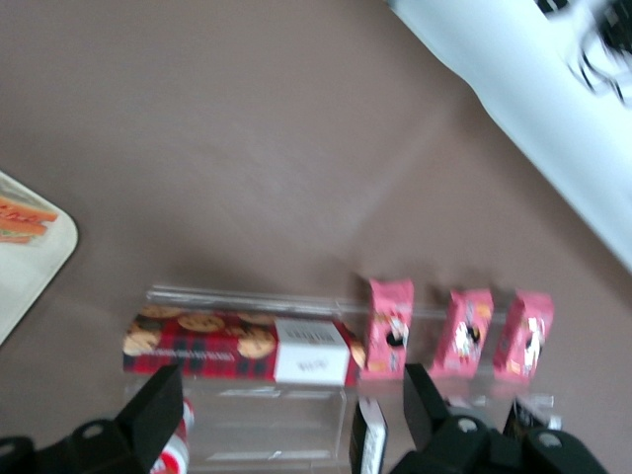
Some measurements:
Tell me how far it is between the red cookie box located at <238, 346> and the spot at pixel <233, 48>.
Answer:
About 343 millimeters, straight-line.
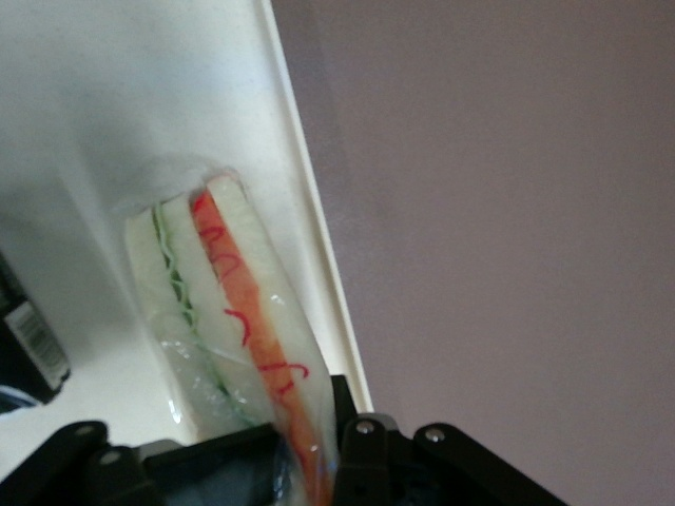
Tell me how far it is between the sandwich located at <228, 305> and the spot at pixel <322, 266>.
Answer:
About 69 millimeters, straight-line.
